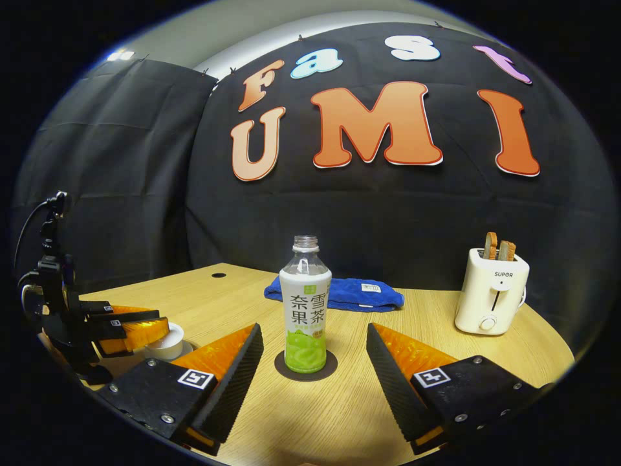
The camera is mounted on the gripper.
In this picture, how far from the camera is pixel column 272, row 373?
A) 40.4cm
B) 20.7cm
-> B
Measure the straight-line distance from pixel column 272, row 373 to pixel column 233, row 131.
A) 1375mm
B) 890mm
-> B
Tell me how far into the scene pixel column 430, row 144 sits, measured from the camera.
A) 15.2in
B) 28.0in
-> A
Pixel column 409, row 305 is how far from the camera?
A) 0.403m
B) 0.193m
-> A
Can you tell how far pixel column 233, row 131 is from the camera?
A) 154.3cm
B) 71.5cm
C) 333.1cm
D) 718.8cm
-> B
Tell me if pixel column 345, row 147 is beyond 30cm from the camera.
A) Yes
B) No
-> A
